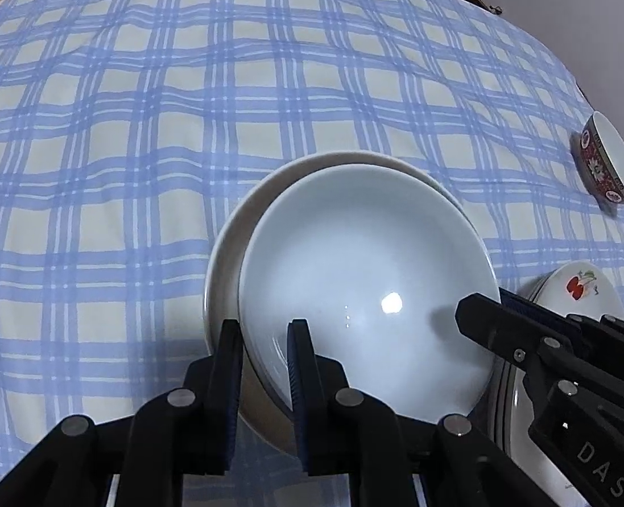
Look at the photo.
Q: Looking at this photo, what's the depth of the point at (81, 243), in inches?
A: 6.1 in
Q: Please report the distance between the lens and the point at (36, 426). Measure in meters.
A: 0.121 m
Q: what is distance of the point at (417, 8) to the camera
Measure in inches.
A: 12.1 in
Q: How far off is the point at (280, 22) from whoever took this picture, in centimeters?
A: 24.2 cm
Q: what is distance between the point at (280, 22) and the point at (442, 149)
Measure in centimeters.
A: 16.4 cm
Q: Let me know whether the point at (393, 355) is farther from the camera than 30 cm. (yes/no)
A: no
